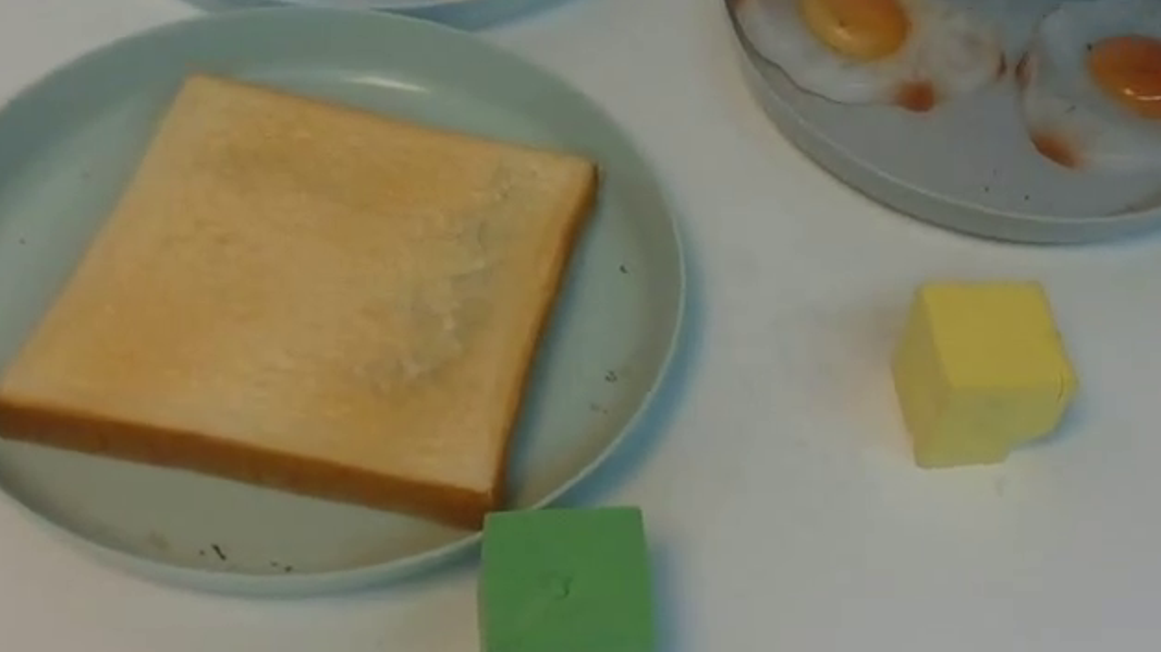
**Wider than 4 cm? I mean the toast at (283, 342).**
Yes

